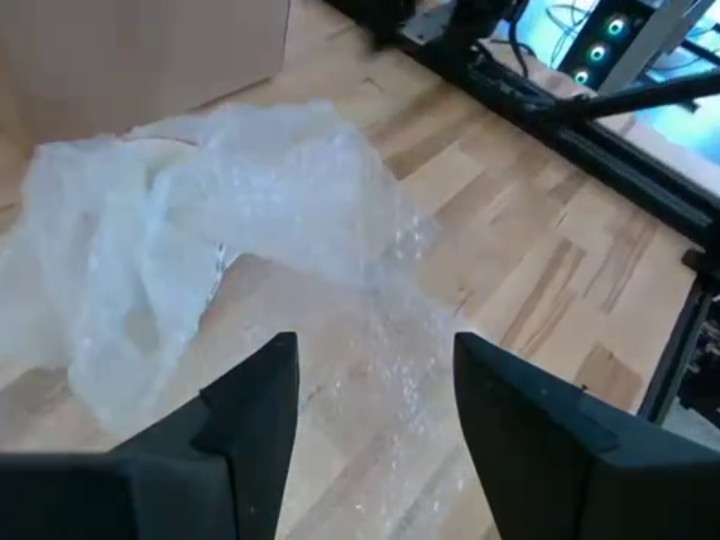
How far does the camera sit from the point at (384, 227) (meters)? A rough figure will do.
0.43m

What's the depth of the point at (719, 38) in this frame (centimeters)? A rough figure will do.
262cm

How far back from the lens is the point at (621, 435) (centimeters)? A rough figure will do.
6cm

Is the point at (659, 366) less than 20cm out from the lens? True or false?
false

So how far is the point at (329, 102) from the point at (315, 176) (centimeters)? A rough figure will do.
12cm

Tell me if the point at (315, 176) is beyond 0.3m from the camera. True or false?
true

